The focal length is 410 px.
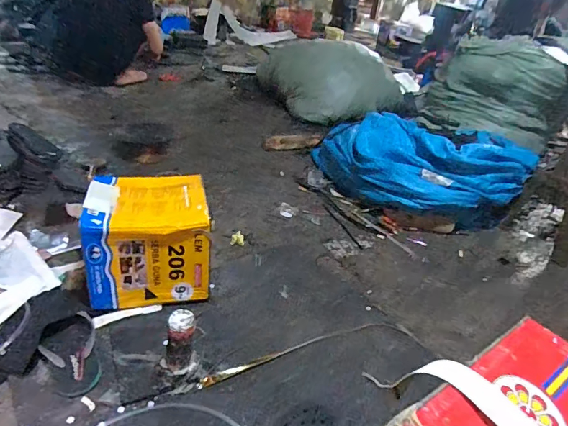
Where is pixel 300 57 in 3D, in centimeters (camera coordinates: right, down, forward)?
(8.4, -78.9, 206.3)

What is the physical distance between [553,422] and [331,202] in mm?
1101

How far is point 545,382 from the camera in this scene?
1.214ft

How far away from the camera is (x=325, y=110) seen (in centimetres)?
204.4

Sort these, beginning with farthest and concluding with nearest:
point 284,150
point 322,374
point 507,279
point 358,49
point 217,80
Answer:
1. point 217,80
2. point 358,49
3. point 284,150
4. point 507,279
5. point 322,374

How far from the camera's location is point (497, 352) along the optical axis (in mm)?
384

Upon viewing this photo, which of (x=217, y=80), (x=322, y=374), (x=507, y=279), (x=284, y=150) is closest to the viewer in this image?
(x=322, y=374)

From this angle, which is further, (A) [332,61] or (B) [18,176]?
(A) [332,61]

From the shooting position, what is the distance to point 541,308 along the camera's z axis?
111.4 cm

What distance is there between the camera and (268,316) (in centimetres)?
97.6

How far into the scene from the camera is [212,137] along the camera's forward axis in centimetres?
168.7

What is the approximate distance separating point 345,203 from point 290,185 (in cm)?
22.5

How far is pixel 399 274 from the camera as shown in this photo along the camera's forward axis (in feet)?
3.788

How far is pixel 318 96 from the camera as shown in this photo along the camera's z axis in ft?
6.727

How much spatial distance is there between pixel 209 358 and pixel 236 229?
1.542ft

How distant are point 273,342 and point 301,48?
5.270ft

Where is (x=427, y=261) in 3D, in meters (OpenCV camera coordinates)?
(0.434, 0.147, 1.223)

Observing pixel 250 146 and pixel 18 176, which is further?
pixel 250 146

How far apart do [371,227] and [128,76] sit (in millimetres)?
1894

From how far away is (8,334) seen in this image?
2.678 feet

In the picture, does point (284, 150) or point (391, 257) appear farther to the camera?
point (284, 150)

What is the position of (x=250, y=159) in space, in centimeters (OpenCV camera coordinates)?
(-13.6, -21.5, 162.6)

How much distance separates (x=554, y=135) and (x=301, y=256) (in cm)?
97.3
